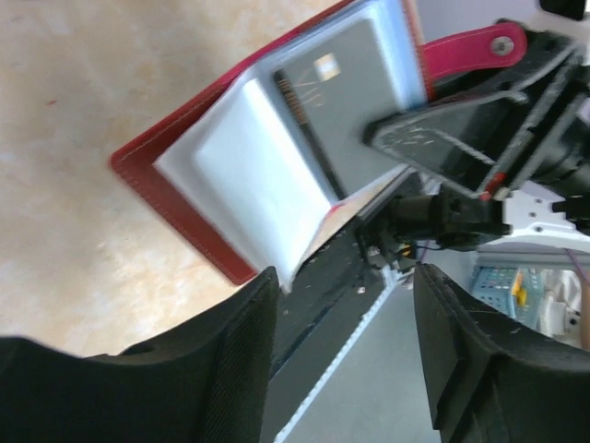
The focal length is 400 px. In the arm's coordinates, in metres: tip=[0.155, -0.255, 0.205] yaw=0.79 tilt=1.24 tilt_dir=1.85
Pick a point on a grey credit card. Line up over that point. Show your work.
Grey credit card: pixel (333, 82)
Where the gripper would land: (220, 270)
Offset right in the image ~ 0.024 m
Offset up in the image ~ 0.091 m
Image right, in the arm's axes = (cos(yaw), sin(yaw)) = (cos(0.79), sin(0.79)) = (0.704, 0.710)
Image up, in the arm's axes = (-sin(yaw), cos(yaw)) = (-0.710, 0.704)
Move = offset right * image right + offset up * image up = 0.024 * (0.704, 0.710) + 0.091 * (-0.710, 0.704) = (-0.048, 0.081) m
New position = tip + move = (0.155, -0.255) + (-0.048, 0.081) = (0.107, -0.174) m
Distance to move = sqrt((-0.048)**2 + 0.081**2) = 0.094 m
Lined up before the move (within 0.02 m)? 0.094 >= 0.02, so no
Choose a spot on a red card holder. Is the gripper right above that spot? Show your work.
Red card holder: pixel (461, 53)
Where the gripper would land: (220, 270)
Offset right in the image ~ 0.078 m
Offset up in the image ~ 0.117 m
Image right, in the arm's axes = (cos(yaw), sin(yaw)) = (cos(0.79), sin(0.79)) = (0.704, 0.710)
Image up, in the arm's axes = (-sin(yaw), cos(yaw)) = (-0.710, 0.704)
Move = offset right * image right + offset up * image up = 0.078 * (0.704, 0.710) + 0.117 * (-0.710, 0.704) = (-0.028, 0.138) m
New position = tip + move = (0.155, -0.255) + (-0.028, 0.138) = (0.127, -0.117) m
Distance to move = sqrt((-0.028)**2 + 0.138**2) = 0.141 m
Lined up (within 0.02 m)? 0.141 >= 0.02, so no
